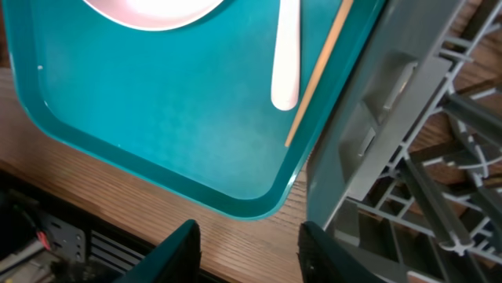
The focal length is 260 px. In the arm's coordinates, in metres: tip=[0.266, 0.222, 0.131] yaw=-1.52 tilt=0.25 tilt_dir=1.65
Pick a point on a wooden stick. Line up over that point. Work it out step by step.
Wooden stick: at (321, 59)
Spot straight below the gripper: (288, 116)
Error right in the picture ≈ 0.021 m
Error up in the picture ≈ 0.047 m
Picture right, in the arm's axes = (cos(yaw), sin(yaw)) = (cos(-1.52), sin(-1.52)) = (0.051, -0.999)
Picture up, in the arm's axes = (-sin(yaw), cos(yaw)) = (0.999, 0.051)
Move = error right × picture right + error up × picture up = 0.021 × (0.051, -0.999) + 0.047 × (0.999, 0.051) = (0.048, -0.019) m
New position = tip + move = (0.266, 0.222) + (0.048, -0.019) = (0.314, 0.203) m
Length of the move = √(0.048² + (-0.019)²) = 0.052 m
Lined up to begin with (within 0.02 m)? 0.052 ≥ 0.02, so no
